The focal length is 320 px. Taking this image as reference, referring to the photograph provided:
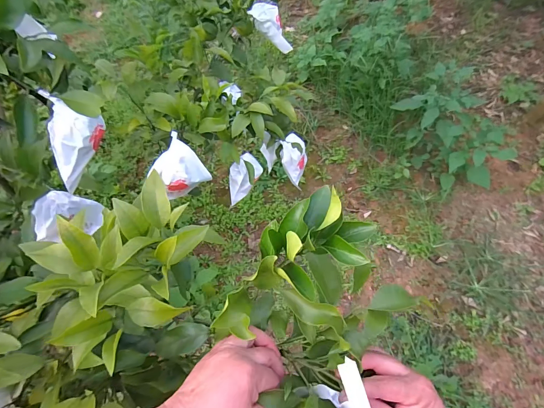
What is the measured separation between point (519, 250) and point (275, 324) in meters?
1.498

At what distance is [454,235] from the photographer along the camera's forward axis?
55.80 inches

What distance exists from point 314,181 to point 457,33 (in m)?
1.523

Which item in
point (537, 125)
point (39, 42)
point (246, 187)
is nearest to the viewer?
point (39, 42)

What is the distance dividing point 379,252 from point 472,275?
38.9 centimetres

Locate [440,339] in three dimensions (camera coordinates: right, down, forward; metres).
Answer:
(0.645, 0.516, 1.192)

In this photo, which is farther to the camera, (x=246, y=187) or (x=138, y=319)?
(x=246, y=187)

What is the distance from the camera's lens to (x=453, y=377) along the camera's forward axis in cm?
105.3

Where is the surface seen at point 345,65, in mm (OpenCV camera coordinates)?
(385, -729, 1672)

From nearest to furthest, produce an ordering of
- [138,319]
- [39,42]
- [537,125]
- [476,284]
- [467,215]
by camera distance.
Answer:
[138,319], [39,42], [476,284], [467,215], [537,125]

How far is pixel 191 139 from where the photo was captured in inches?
26.49

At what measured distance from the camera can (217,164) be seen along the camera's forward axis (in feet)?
5.439

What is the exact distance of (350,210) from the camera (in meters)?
1.564

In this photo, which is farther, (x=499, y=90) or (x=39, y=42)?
(x=499, y=90)

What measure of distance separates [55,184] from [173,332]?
458 mm

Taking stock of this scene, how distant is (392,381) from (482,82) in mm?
2155

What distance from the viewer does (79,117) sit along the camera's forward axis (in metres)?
0.543

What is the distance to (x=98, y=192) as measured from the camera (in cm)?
100.4

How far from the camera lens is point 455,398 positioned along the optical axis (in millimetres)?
1039

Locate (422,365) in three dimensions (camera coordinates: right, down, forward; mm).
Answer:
(553, 592, 1143)

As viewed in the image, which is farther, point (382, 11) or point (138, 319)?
point (382, 11)

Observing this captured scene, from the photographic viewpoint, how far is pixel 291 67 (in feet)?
6.087

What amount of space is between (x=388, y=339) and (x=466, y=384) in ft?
0.941
